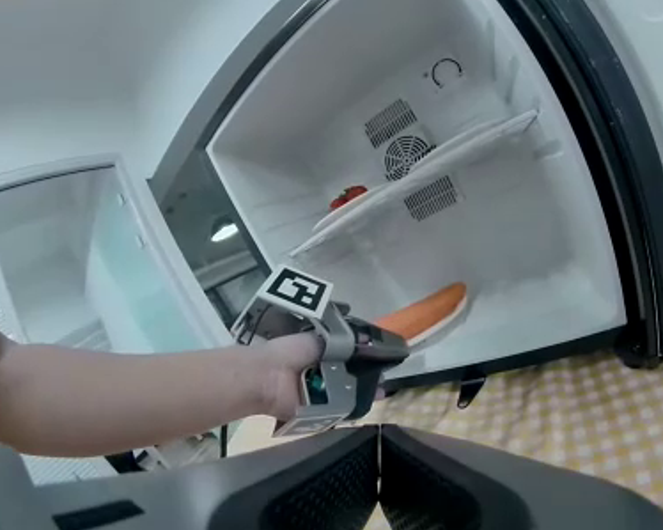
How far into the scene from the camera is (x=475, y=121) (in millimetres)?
338

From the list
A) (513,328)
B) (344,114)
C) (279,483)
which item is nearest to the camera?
(279,483)

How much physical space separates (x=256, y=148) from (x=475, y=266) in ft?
1.297

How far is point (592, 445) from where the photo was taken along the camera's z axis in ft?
0.373

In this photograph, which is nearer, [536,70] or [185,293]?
[536,70]

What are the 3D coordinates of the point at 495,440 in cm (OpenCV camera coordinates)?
(14.5, 15.9, 18.1)

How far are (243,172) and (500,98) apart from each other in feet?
1.223

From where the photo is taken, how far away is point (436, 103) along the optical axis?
1.186 feet

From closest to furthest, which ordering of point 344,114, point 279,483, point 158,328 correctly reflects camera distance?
1. point 279,483
2. point 344,114
3. point 158,328

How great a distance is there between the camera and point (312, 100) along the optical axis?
35.9 centimetres

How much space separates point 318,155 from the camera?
0.487m

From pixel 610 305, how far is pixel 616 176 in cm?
13.2

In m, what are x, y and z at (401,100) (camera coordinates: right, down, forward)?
(0.101, -0.265, 0.389)

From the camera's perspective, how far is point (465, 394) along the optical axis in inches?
10.04

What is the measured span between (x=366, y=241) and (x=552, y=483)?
48.2 centimetres

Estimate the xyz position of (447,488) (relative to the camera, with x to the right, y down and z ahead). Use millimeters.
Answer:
(30, 62, 54)

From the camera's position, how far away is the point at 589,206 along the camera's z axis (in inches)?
6.12

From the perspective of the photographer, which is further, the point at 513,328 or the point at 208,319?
the point at 208,319

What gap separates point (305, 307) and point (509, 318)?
0.787 feet

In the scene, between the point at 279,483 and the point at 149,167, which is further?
the point at 149,167

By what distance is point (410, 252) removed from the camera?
469 millimetres

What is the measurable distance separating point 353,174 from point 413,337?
0.983 feet

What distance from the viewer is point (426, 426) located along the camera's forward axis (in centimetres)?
25.3
